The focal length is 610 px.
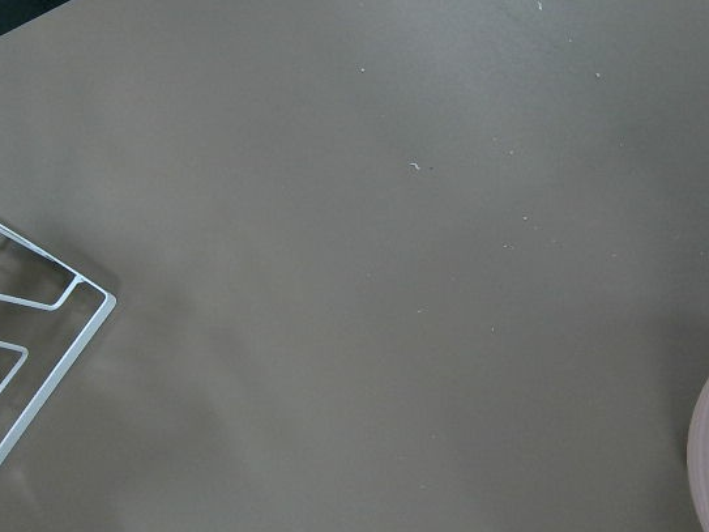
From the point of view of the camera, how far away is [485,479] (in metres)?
0.38

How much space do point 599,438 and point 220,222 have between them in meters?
0.29

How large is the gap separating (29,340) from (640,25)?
0.49 metres

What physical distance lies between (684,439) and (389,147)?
0.27 m

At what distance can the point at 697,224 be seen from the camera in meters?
0.42

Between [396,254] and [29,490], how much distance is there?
0.28 metres

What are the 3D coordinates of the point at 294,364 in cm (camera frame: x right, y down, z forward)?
(-3.9, 6.4, 39.6)

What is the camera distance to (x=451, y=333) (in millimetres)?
399

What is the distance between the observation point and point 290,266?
1.359 ft

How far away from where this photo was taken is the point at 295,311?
15.96 inches

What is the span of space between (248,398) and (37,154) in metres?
0.24

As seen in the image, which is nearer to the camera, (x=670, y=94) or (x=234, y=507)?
(x=234, y=507)

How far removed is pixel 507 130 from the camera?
43.8cm

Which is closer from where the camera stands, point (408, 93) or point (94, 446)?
point (94, 446)

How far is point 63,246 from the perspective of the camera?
422 millimetres

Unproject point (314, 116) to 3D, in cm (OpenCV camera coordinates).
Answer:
(-3.0, -10.9, 44.4)

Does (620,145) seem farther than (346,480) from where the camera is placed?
Yes

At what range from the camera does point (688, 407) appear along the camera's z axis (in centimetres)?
38.3

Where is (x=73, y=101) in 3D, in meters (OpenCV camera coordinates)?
(-0.209, -0.123, 0.452)

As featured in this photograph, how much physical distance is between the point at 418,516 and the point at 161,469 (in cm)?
16.2

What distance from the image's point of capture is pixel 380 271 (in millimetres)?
412
